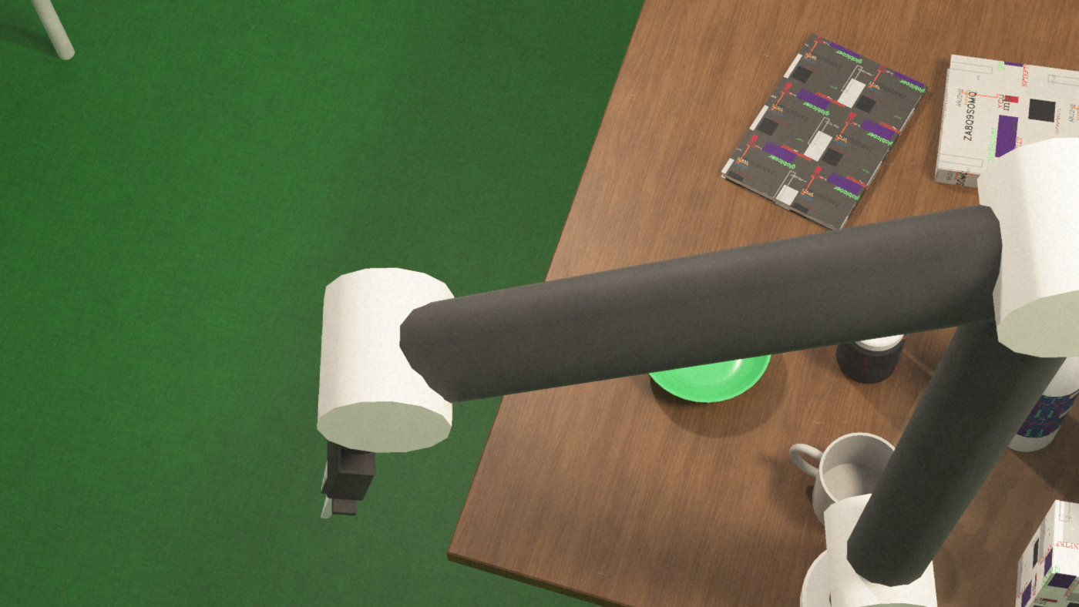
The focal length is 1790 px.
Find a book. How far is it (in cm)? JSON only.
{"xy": [825, 132], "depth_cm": 213.2}
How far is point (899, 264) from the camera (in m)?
1.176
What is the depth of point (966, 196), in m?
2.098
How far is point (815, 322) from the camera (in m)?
1.205
